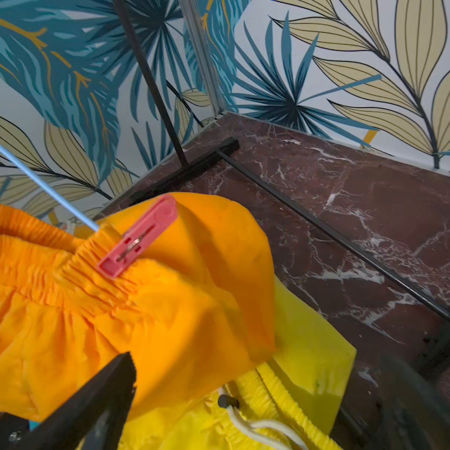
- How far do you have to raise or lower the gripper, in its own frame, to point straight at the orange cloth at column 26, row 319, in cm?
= 6.0 down
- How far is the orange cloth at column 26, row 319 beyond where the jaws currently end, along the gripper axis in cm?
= 7.7
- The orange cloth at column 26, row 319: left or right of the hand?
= left
